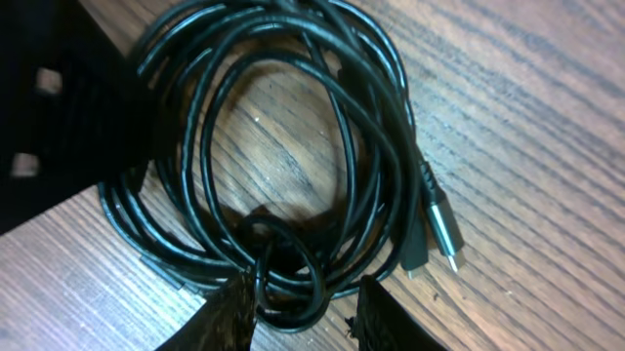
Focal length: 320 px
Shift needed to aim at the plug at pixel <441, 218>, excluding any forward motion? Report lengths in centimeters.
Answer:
Right by 5.2cm / up by 0.4cm.
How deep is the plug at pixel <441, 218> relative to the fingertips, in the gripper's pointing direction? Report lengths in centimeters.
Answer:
3.3cm.
